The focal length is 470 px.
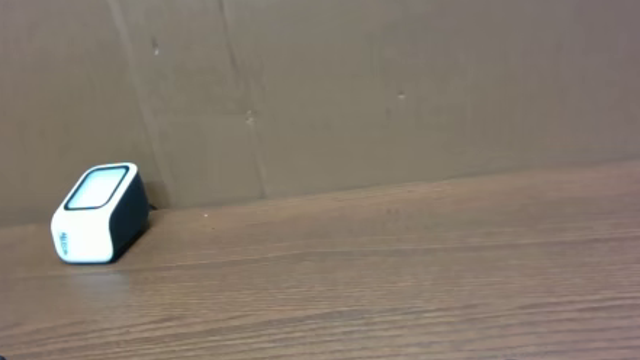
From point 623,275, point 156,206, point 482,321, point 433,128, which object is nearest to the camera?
point 482,321

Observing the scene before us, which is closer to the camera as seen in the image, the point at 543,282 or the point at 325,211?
the point at 543,282

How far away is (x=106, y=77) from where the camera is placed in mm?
620

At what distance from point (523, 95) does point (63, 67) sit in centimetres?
58.9

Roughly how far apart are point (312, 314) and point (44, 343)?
0.264 meters

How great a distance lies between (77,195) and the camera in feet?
1.896

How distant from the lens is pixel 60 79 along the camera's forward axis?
24.73 inches

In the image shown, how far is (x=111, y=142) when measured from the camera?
65.9 centimetres

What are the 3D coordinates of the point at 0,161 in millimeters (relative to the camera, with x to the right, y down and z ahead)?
(-509, -31, 698)

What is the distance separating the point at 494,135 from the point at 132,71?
0.466m

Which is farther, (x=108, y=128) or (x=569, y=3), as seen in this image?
(x=108, y=128)

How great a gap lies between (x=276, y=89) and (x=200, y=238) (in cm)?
21.1

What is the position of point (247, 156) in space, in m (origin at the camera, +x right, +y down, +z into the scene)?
(-0.100, -0.033, 0.642)

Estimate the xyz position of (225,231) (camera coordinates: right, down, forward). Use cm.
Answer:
(-12.0, 6.5, 58.5)

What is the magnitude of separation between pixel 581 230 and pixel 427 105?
216mm

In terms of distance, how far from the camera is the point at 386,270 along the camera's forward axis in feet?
1.487

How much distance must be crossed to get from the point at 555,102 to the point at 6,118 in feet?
2.440

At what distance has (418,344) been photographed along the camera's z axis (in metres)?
0.357

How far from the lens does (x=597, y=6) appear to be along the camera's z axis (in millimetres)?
532

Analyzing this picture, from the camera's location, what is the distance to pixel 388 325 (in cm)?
38.2

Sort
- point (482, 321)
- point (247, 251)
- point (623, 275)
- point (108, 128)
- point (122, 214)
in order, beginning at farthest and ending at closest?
point (108, 128)
point (122, 214)
point (247, 251)
point (623, 275)
point (482, 321)

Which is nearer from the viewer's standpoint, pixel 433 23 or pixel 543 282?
pixel 543 282

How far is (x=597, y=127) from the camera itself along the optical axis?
58.1cm
